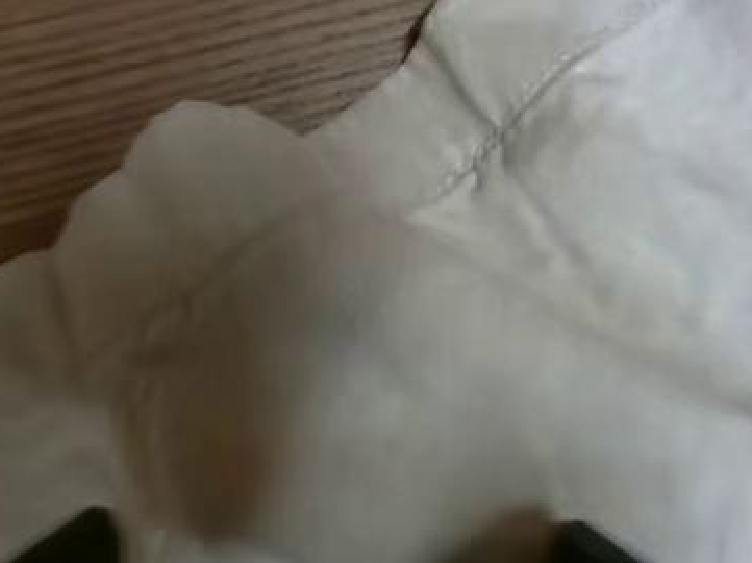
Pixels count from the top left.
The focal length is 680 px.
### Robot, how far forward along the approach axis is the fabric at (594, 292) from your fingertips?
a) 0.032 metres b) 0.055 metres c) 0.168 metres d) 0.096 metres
b) 0.055 metres

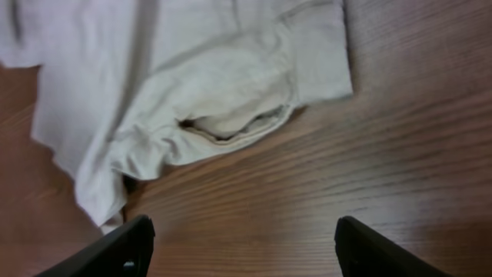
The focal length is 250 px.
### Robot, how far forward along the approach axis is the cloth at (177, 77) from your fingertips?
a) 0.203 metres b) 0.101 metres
a) 0.203 metres

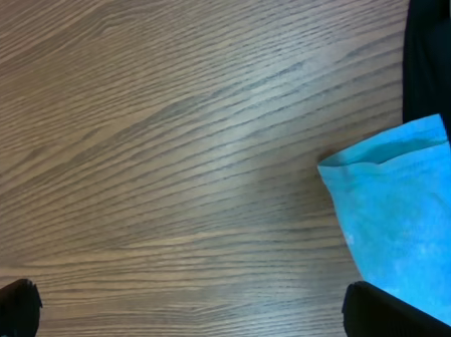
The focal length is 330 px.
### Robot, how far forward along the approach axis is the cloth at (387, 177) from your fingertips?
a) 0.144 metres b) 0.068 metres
a) 0.144 metres

